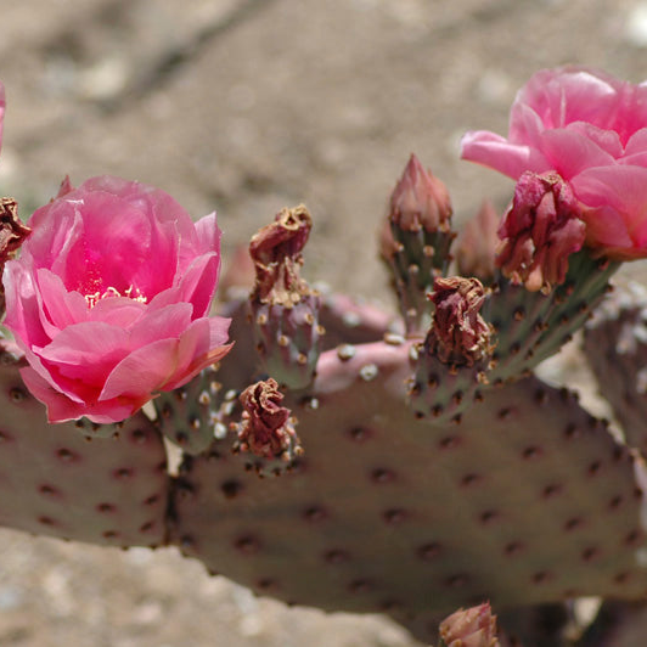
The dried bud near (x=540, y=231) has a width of 2.4 centimetres.
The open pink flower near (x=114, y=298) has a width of 6.3 centimetres.
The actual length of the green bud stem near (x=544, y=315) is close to 5.2 centimetres.
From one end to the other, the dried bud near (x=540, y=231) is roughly 3.5 centimetres.
